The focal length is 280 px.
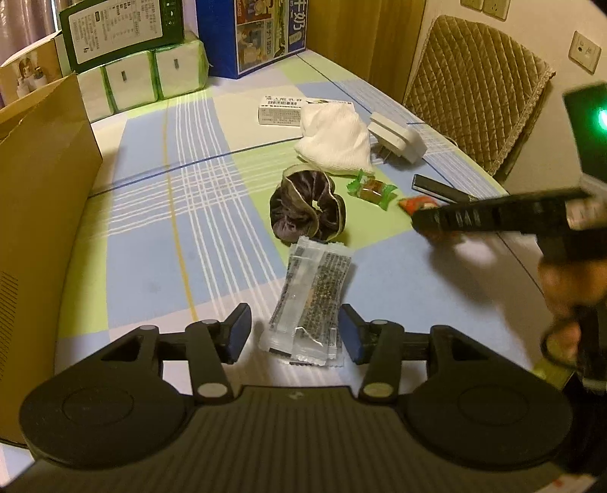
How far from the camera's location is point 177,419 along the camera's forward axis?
0.155ft

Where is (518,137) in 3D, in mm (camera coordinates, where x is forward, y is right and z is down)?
(576, 631, -292)

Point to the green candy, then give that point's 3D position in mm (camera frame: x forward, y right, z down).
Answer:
[372, 188], at (263, 73, -50)

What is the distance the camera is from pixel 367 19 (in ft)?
2.114

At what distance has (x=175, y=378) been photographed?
0.155 metres

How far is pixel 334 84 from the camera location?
464 millimetres

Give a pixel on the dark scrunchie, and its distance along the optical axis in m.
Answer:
(303,206), 0.193 m

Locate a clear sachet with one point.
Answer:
(307,307)

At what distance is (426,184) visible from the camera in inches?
11.03

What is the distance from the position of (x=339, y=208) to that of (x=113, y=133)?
1.214ft

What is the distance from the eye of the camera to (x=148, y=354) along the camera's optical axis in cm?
7.3

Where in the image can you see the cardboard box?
(41, 212)

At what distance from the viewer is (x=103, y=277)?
0.199m

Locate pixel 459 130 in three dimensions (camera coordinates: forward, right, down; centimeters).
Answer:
(70.9, 49.5, -33.3)

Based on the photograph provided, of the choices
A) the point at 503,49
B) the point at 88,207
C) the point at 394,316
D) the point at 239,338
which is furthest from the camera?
the point at 503,49

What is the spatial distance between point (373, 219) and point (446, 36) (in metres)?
0.795

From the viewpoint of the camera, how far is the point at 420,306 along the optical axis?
7.82 inches

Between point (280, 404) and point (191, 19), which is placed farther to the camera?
point (191, 19)

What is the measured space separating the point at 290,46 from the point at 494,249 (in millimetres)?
602

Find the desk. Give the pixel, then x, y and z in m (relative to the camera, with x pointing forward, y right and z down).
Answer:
[144,235], at (0.231, -0.138, -0.004)

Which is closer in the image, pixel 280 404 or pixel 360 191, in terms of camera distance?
pixel 280 404

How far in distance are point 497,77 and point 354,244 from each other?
727 millimetres
